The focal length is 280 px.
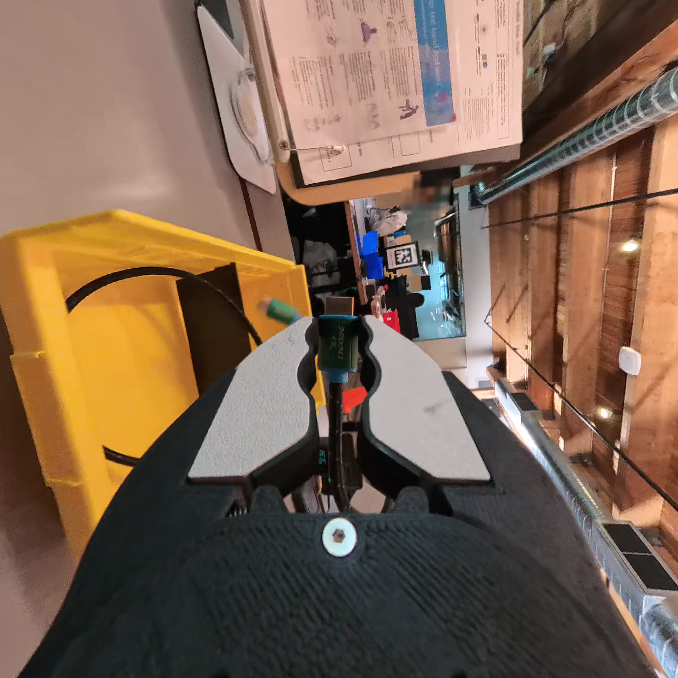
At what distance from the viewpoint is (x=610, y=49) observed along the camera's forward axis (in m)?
2.329

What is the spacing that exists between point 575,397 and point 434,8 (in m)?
5.254

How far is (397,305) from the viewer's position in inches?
112.14

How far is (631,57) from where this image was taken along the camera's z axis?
221.8 centimetres

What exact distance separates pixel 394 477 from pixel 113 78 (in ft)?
1.345

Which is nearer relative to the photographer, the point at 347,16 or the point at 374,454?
the point at 374,454

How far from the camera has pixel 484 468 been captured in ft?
0.214

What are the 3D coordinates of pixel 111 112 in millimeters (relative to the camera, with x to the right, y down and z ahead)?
(-209, -208, 261)

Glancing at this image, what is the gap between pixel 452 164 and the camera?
19.06 inches

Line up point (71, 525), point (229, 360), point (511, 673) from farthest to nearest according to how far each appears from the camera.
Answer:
point (229, 360) → point (71, 525) → point (511, 673)

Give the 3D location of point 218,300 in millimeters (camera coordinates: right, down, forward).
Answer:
(-124, -39, 292)

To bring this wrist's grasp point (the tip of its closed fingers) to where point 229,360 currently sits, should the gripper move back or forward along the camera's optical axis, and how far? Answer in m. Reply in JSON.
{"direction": "forward", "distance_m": 0.158}

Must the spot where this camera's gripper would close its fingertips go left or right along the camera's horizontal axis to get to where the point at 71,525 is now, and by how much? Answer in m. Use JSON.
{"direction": "left", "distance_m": 0.158}

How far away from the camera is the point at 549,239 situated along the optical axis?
4.716 meters

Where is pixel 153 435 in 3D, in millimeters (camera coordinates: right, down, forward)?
(-170, 88, 261)

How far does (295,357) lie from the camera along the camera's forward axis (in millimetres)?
100

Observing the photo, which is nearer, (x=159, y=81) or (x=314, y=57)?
(x=159, y=81)

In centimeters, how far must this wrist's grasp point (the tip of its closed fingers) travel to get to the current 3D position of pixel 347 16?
48.8

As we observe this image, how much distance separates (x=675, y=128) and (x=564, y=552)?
12.387 ft

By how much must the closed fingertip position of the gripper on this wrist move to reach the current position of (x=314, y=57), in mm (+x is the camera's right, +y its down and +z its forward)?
(-33, -372, 239)

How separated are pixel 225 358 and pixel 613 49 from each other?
390.8cm

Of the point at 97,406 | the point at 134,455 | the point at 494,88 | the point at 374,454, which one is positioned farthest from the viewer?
the point at 494,88

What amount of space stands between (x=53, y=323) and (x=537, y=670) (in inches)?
8.91

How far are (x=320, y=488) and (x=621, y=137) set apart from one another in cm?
344.8

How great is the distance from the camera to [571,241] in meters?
3.644

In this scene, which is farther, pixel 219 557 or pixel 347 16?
pixel 347 16

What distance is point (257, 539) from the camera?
0.049 metres
